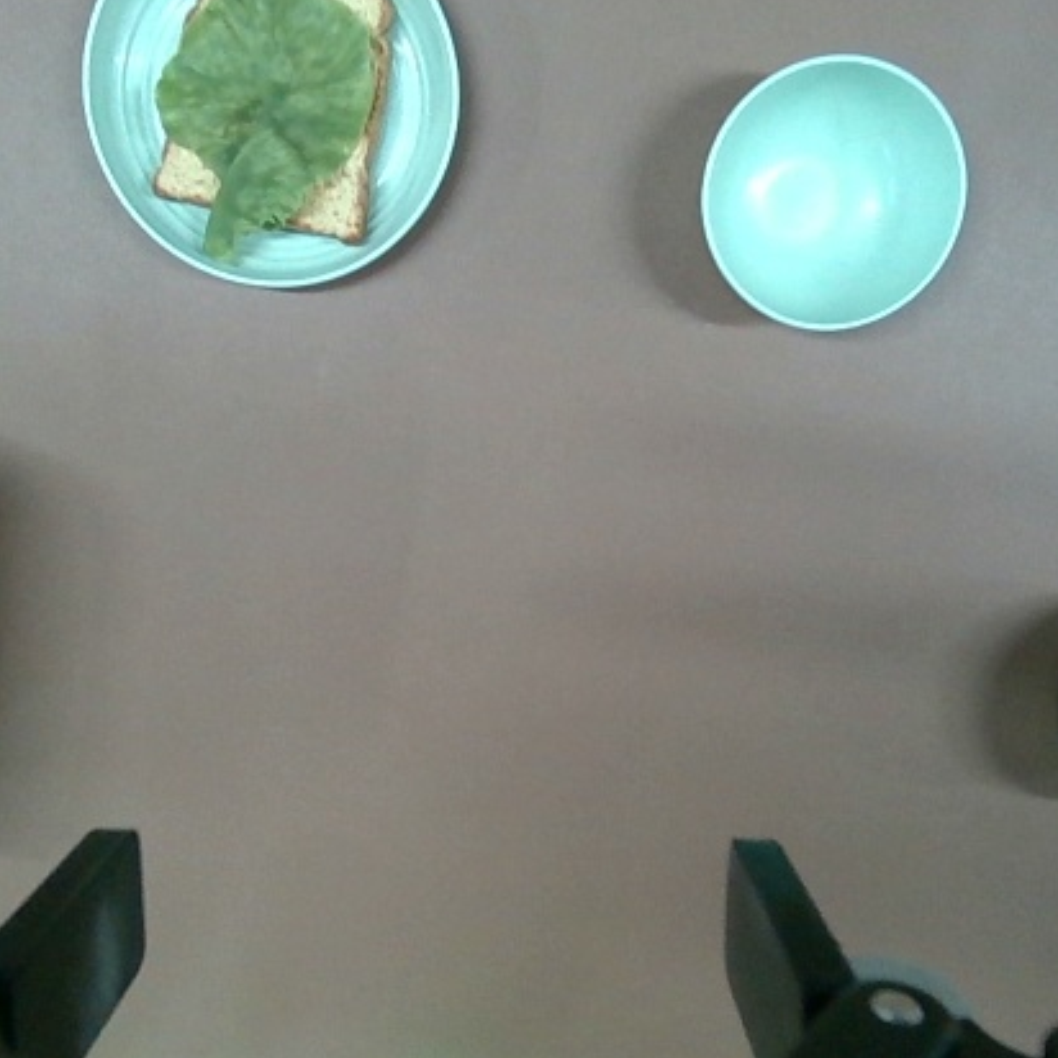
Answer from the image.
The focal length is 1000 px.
[request] If the robot grabbed at the view's centre and missed the green bowl at pixel (835, 183), on which side of the green bowl at pixel (835, 183) did that attempt land, right or left?
Options: left | right
[reply] left
[request] Cropping away the half of the image with the mint-green plate at pixel (145, 3), which half would be kept, right or left?
Options: right | left
[reply] right
